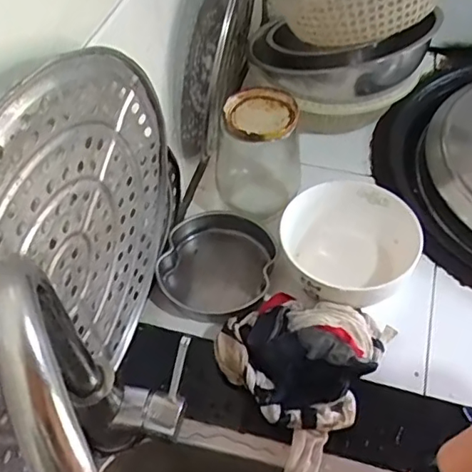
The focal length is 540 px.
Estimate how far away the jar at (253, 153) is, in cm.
67.8
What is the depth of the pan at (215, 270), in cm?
66.1
